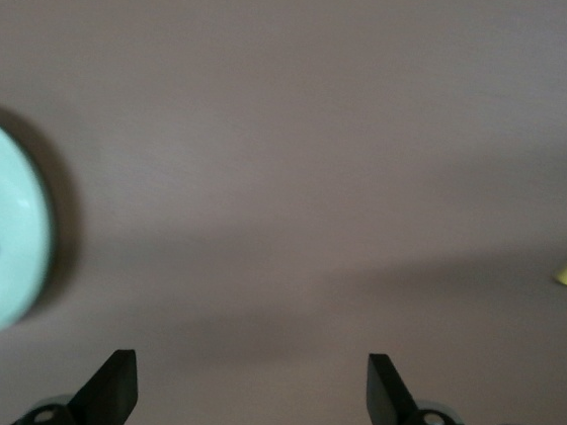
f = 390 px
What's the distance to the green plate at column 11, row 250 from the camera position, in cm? 33.0 cm
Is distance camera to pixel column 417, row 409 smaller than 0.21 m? yes
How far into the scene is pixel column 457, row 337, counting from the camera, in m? 0.276 m
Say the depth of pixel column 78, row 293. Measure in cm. 33.0 cm
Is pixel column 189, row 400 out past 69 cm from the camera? no
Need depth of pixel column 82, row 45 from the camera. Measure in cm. 30.2 cm
